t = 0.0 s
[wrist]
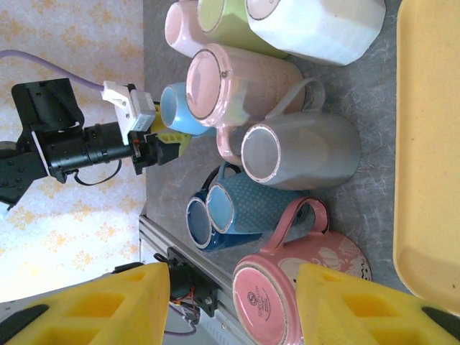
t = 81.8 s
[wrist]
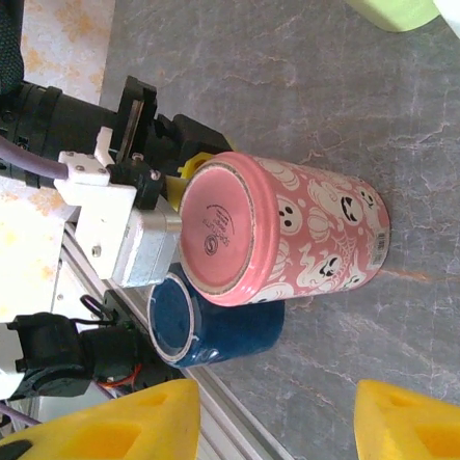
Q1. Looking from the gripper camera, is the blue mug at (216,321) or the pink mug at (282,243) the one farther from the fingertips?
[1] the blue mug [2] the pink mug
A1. [1] the blue mug

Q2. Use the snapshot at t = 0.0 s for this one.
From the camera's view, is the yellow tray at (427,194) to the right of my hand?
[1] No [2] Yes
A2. [2] Yes

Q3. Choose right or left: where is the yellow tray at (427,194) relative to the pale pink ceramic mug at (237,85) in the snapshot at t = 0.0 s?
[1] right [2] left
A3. [1] right

